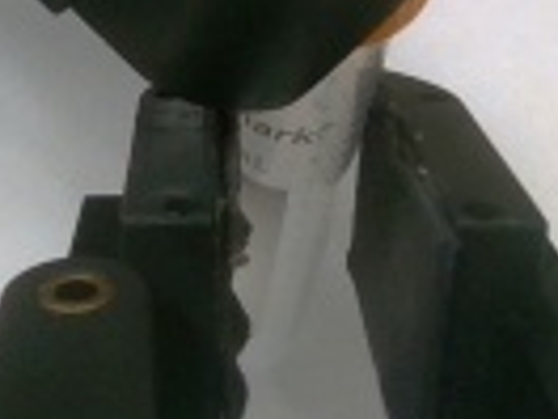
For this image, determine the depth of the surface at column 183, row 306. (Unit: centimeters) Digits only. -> 7.8
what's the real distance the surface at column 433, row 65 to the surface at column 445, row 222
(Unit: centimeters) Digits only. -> 17.0
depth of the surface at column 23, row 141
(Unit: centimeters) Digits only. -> 22.4
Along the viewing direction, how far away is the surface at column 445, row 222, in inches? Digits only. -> 3.0
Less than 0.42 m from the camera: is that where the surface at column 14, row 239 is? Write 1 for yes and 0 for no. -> 1
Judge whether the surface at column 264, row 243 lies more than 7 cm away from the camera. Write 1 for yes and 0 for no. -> 1
